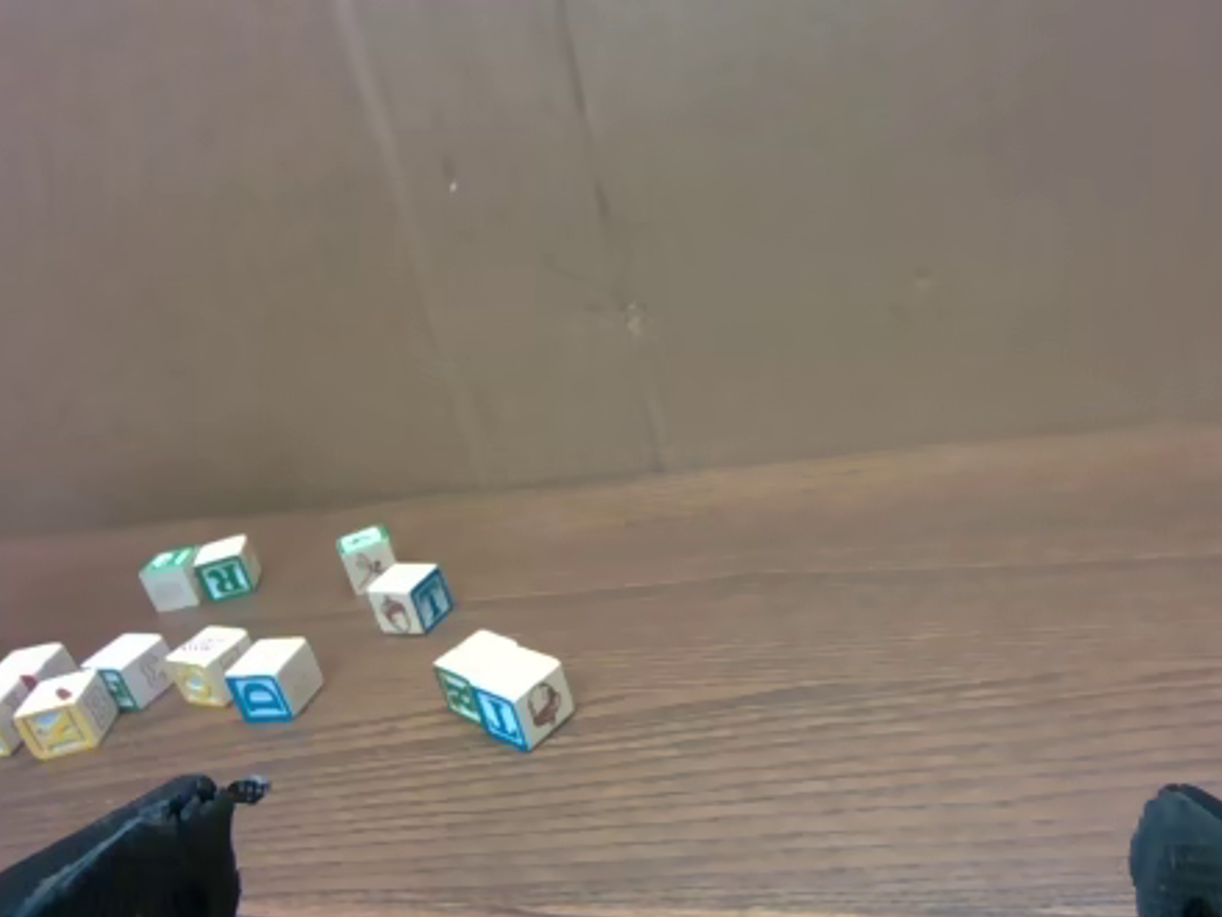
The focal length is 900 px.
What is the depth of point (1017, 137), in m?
0.523
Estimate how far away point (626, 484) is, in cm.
64.9
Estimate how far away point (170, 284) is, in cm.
66.8
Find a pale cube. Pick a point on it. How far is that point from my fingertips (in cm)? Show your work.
Where the fingertips would meet: at (704, 828), depth ≈ 9.5 cm
Pale cube: at (131, 662), depth ≈ 48.5 cm
Forward = object depth − fingertip depth = 48.5 − 9.5 = 39.0 cm
Right of the fingertips ≈ -31.1 cm
Down from the fingertips ≈ 5.5 cm
Distance = √(forward² + right² + down²) = √(39.0² + (-31.1)² + 5.5²) = 50.2 cm
